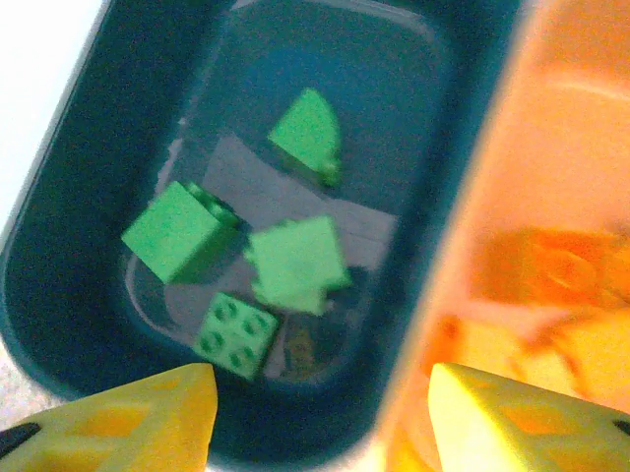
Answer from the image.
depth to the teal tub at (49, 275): 17 cm
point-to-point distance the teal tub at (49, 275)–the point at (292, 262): 11 cm
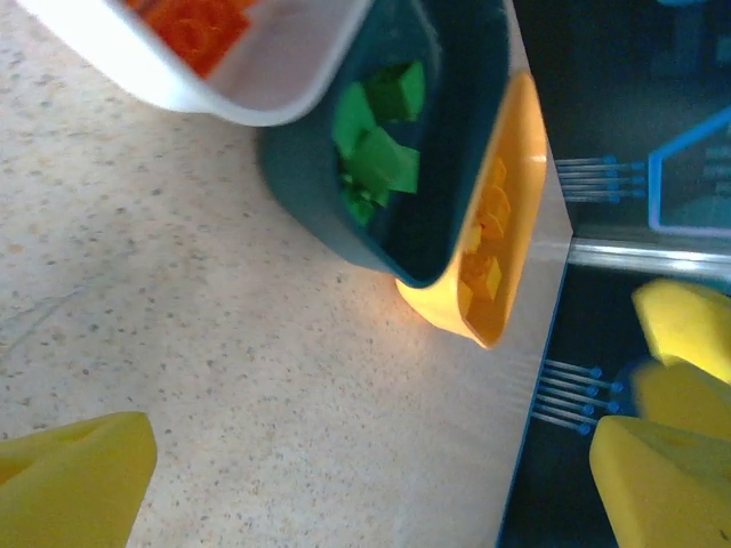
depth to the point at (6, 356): 17 cm
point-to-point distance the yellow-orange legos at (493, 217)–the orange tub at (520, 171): 9 cm
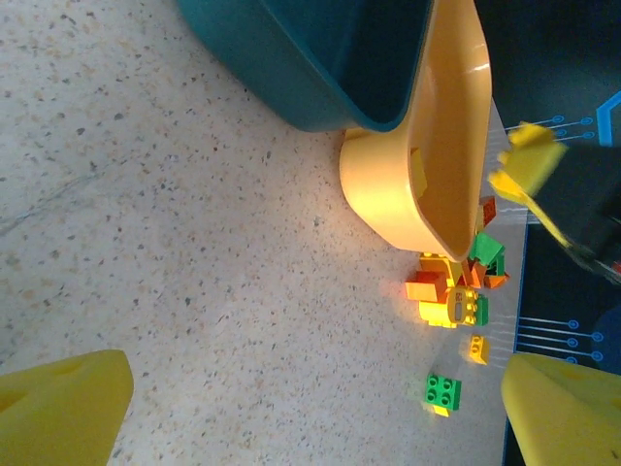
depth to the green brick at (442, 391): 41 cm
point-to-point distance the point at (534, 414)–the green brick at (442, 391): 37 cm
